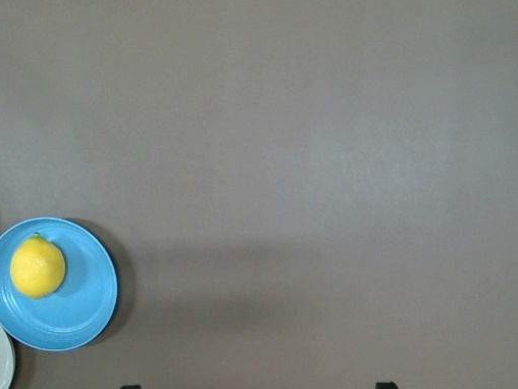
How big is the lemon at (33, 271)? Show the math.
True size ≈ 7.6 cm
Edges: (16, 289), (57, 248)
Size in the image = √((57 - 16)² + (289 - 248)²) = 58 px
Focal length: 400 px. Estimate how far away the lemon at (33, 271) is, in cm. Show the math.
Distance = focal length · true size / size in the image = 400 · 7.6 / 58 = 52.4 cm
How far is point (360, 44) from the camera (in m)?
0.539
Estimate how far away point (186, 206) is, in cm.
57.4
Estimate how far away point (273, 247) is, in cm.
57.5
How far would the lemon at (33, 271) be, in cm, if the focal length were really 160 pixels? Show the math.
Distance = focal length · true size / size in the image = 160 · 7.6 / 58 = 21.0 cm
